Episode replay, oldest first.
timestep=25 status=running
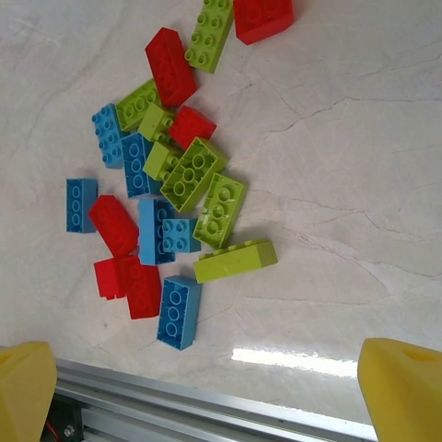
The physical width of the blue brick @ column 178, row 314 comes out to 3.8 cm.
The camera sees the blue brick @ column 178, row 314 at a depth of 34.0 cm.
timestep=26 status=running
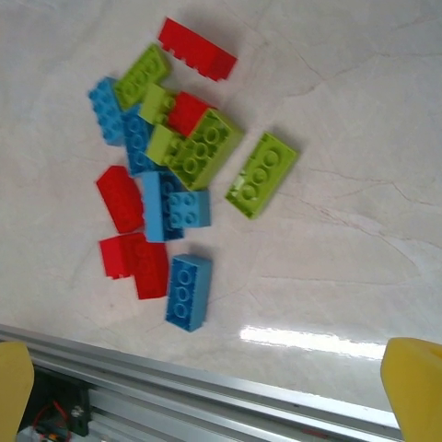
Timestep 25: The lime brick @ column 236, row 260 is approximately 2.4 cm in width.
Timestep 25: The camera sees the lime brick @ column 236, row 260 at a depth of 29.3 cm.
